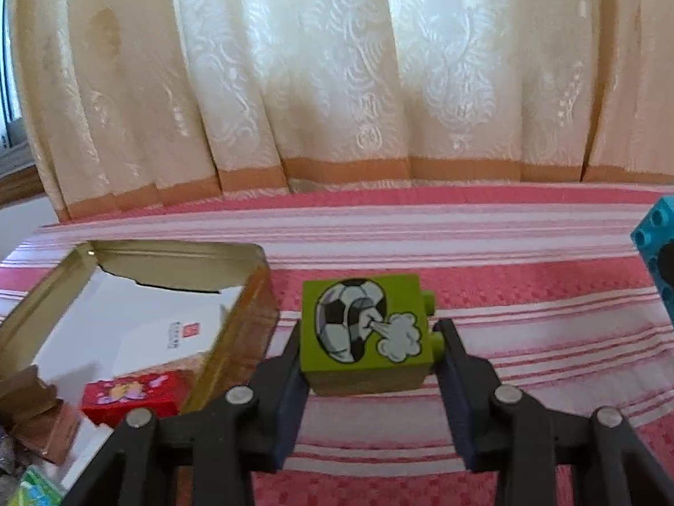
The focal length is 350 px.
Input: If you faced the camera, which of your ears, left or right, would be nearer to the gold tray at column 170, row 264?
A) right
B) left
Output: A
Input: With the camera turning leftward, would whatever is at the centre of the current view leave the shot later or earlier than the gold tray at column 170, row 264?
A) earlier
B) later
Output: A
